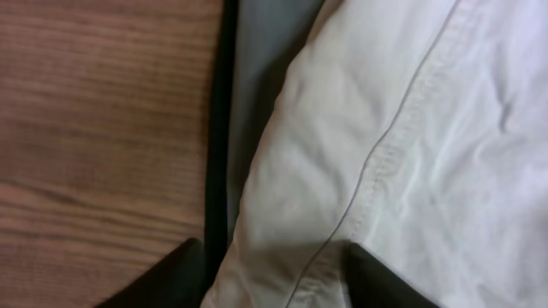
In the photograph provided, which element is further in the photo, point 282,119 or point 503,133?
point 503,133

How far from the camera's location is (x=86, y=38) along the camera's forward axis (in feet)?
0.54

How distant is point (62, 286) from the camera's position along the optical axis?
0.17 metres

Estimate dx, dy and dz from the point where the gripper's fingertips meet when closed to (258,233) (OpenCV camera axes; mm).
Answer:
(-6, -4, 8)

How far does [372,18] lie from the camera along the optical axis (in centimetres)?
9.5

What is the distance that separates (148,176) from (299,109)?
11.4 cm

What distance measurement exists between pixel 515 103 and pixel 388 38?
70mm

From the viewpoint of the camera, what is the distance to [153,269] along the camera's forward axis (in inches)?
2.75

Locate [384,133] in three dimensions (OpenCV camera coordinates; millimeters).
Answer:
(40, -8, 101)

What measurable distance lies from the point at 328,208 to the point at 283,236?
19 millimetres

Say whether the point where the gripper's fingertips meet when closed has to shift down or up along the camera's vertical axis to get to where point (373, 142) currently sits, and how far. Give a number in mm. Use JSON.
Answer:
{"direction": "up", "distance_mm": 38}

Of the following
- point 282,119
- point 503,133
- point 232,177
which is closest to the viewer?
point 282,119

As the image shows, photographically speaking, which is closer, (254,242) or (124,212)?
(254,242)

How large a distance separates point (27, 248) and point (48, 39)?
126 mm

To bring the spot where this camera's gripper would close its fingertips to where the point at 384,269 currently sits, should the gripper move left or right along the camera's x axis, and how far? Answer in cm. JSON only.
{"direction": "right", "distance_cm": 2.9}

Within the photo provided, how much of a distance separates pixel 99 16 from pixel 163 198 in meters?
0.11

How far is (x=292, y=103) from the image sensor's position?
9.8cm

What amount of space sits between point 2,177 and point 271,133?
6.92 inches

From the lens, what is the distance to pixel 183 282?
7.7 cm

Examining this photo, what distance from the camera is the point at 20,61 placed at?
163mm

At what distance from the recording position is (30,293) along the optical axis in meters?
0.17

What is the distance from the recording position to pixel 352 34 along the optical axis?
0.10m

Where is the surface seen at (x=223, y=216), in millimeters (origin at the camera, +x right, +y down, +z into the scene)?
(-31, 36, 165)

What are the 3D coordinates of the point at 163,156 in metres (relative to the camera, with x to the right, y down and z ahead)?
(-0.067, 0.001, 0.167)

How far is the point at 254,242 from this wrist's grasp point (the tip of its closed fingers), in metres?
0.01

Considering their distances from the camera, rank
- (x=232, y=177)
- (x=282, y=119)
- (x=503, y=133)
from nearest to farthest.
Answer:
(x=282, y=119) → (x=503, y=133) → (x=232, y=177)

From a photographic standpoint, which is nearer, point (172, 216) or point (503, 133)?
point (503, 133)
